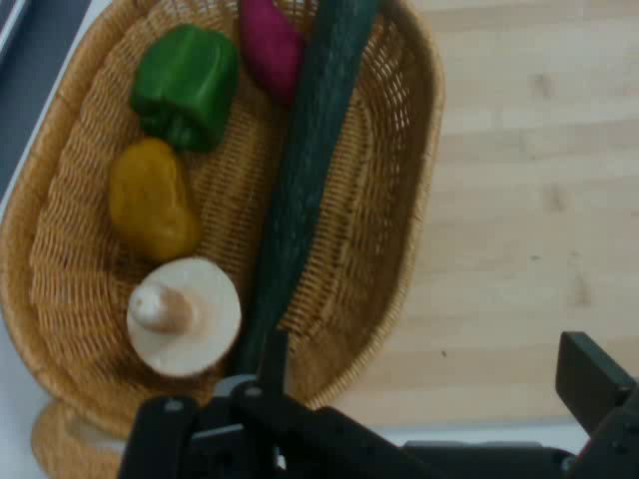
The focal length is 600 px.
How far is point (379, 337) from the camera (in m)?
0.361
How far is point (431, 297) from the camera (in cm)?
43.1
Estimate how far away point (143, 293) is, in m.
0.344
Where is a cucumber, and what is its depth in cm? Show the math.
Pixel: (342, 25)
Opposite edges: (277, 178), (322, 191)
Apparent size = √((322 − 277)² + (191 − 178)²) = 47 px
True size ≈ 3.2 cm
Depth = focal length × true size / apparent size = 600 × 3.2 / 47 = 40.9 cm
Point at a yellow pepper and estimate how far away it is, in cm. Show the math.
Pixel: (152, 210)
Opposite edges: (133, 145), (167, 260)
Apparent size = √((167 − 133)² + (260 − 145)²) = 120 px
True size ≈ 8.6 cm
Depth = focal length × true size / apparent size = 600 × 8.6 / 120 = 43.0 cm
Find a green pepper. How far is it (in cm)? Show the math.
Pixel: (185, 85)
Opposite edges: (169, 143), (199, 28)
Apparent size = √((199 − 169)² + (143 − 28)²) = 119 px
True size ≈ 8.7 cm
Depth = focal length × true size / apparent size = 600 × 8.7 / 119 = 43.9 cm
